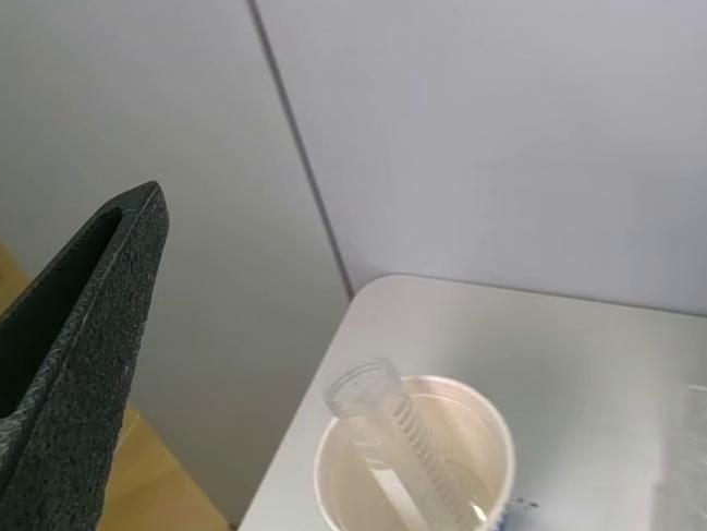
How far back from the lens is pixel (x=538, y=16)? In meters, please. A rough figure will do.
Somewhere near 0.31 m.
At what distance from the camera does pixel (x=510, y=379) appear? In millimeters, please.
Around 415 mm.
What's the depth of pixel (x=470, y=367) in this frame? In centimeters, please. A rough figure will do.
It's 43 cm away.
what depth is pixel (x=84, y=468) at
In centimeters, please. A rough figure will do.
9 cm from the camera.
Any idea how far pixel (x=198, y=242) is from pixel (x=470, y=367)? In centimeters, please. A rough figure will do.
Just about 27 cm.
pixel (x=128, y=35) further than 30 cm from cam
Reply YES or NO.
YES.
